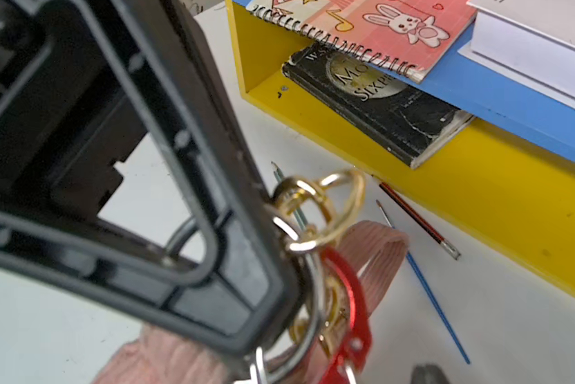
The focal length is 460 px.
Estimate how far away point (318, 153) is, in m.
0.52
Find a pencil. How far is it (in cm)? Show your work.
Position in the image: (385, 185)
Edge pixels: (379, 182), (459, 257)
Size in the image = sqrt((459 - 379)^2 + (257 - 182)^2) = 110 px
Actual size: about 10.4 cm
Distance from the camera = focal length * actual size / size in the image = 460 * 10.4 / 110 = 43.5 cm
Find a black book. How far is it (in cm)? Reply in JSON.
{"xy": [399, 113], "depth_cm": 52.1}
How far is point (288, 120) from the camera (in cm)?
54.4
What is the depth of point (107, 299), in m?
0.08
